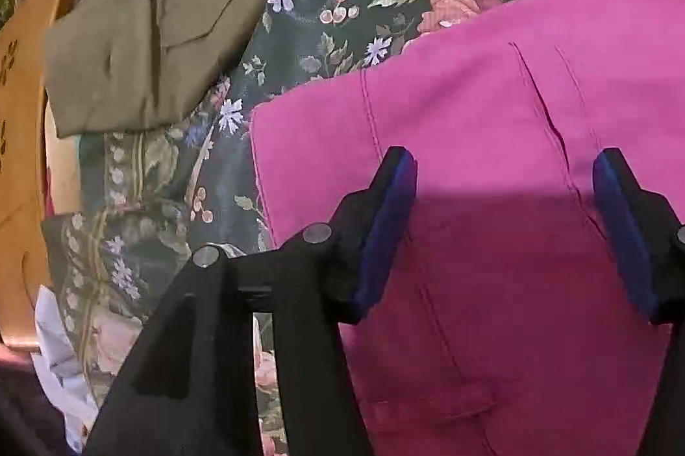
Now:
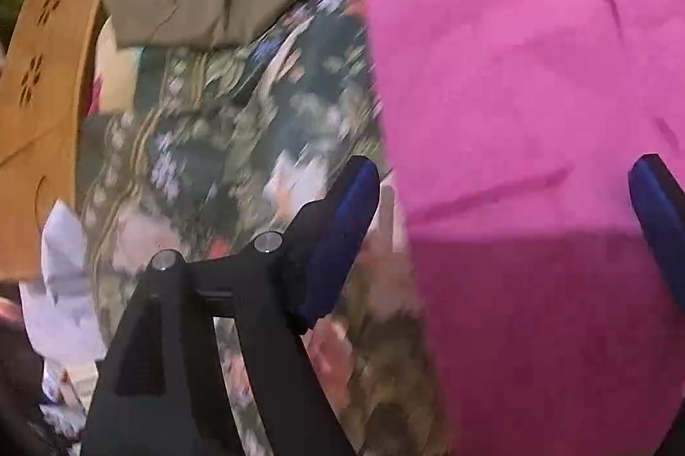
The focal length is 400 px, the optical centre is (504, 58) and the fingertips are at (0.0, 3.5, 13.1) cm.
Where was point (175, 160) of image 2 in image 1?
[129, 265]
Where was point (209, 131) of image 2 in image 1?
[155, 228]
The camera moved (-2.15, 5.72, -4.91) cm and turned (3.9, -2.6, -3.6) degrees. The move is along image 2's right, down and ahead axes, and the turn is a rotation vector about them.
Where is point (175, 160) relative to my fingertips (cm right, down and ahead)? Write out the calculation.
In image 1: (129, 265)
Lens distortion: too large to triangulate
Estimated depth ≈ 19.0 cm
Right of the camera ≈ -21.6 cm
Down from the camera ≈ 6.7 cm
From the fingertips = (right, down, depth) - fingertips = (-21.6, 6.7, 19.0) - (0.0, 3.5, 13.1) = (-21.6, 3.2, 5.9) cm
Between the fingers? no
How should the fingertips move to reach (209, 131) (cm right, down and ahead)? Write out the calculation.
In image 1: (155, 228)
Lens distortion: too large to triangulate
Estimated depth ≈ 21.5 cm
Right of the camera ≈ -20.1 cm
Down from the camera ≈ 5.0 cm
From the fingertips = (right, down, depth) - fingertips = (-20.1, 5.0, 21.5) - (0.0, 3.5, 13.1) = (-20.1, 1.5, 8.4) cm
Between the fingers? no
